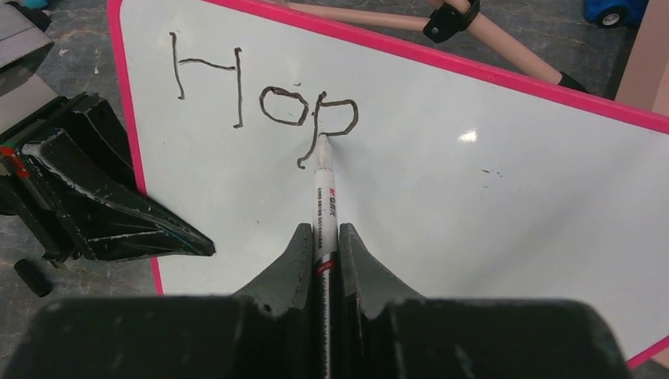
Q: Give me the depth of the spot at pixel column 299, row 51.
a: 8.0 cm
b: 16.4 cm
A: b
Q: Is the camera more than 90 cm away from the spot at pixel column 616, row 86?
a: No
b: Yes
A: a
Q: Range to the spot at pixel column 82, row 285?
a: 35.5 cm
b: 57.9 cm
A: a
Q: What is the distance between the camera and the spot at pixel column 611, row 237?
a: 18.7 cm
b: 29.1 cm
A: a
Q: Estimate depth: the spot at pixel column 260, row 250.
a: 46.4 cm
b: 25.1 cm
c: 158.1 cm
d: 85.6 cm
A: b
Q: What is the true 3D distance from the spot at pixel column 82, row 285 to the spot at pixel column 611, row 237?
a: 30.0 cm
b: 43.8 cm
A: b
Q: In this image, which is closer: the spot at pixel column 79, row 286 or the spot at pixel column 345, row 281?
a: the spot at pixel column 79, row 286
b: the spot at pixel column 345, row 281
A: b
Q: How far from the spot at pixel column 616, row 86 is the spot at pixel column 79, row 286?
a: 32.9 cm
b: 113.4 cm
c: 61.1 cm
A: c
